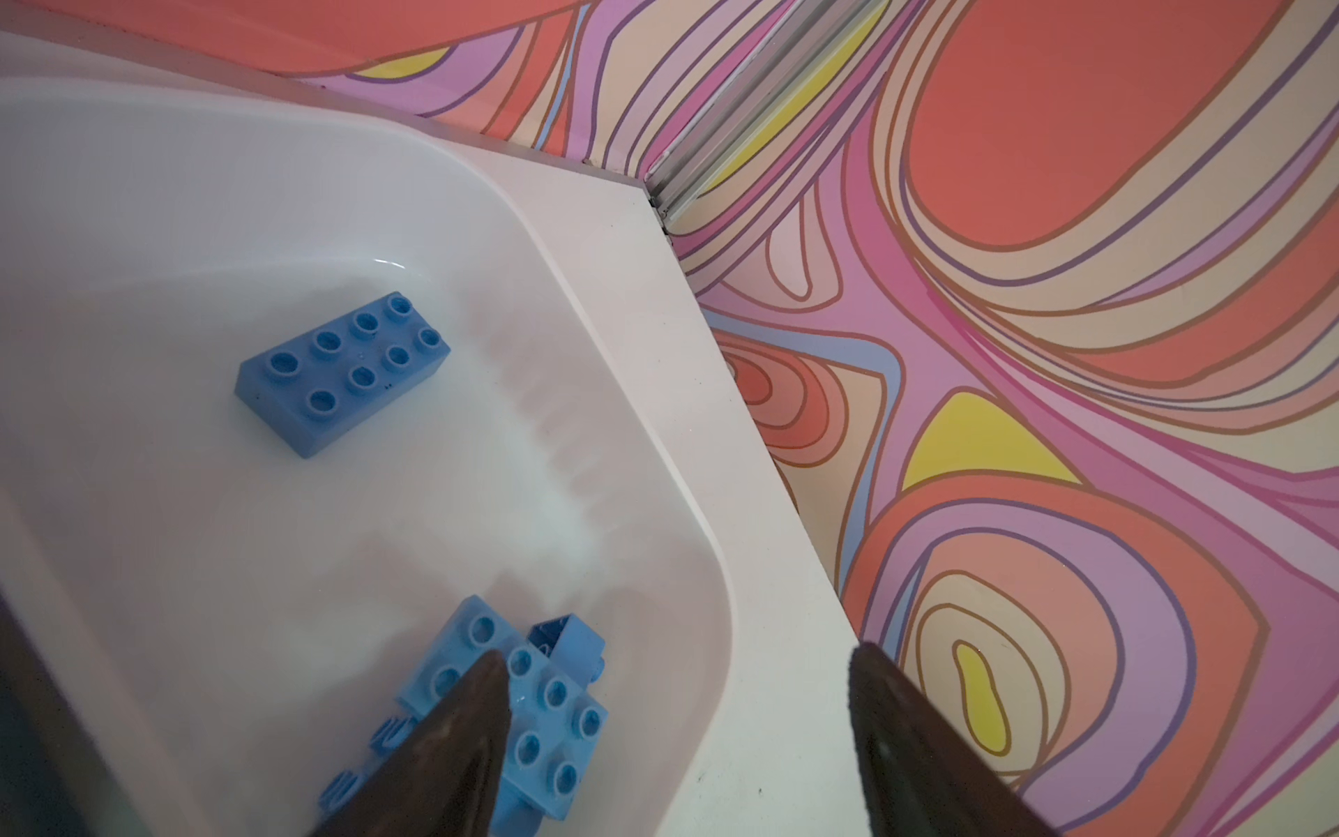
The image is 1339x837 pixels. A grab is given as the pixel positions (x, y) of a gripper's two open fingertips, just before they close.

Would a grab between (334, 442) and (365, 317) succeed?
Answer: No

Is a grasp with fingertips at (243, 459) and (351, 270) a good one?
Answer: No

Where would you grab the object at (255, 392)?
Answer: [[296, 316], [403, 429]]

